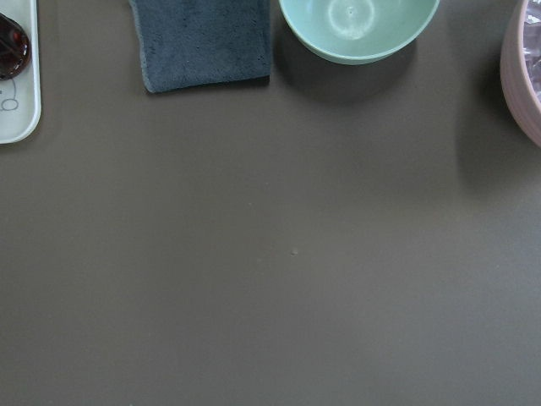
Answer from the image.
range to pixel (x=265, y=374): 369 mm
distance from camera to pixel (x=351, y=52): 351 mm
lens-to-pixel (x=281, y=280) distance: 371 mm
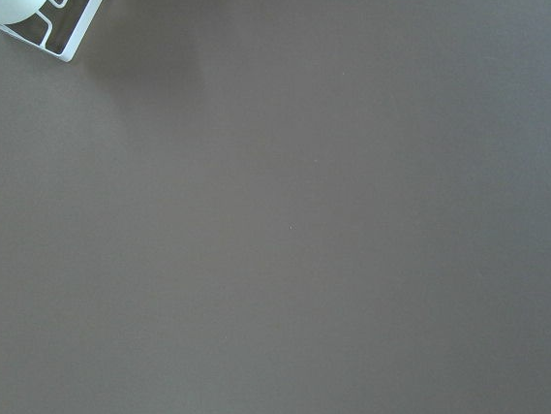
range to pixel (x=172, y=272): 409 mm
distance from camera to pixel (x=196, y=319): 402 mm
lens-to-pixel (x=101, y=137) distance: 431 mm
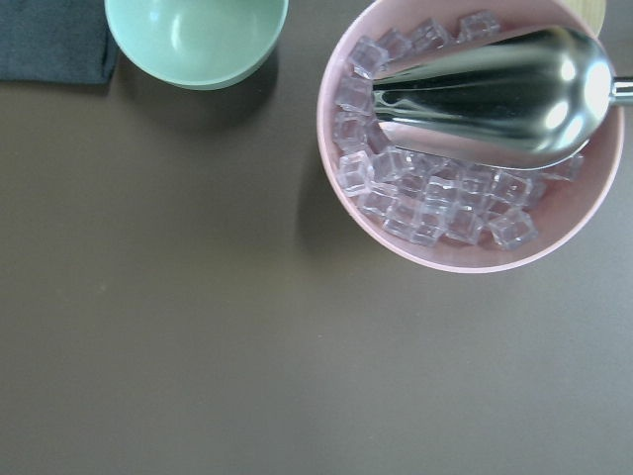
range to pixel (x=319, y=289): 381 mm
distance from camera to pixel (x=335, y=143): 317 mm
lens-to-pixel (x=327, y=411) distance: 377 mm
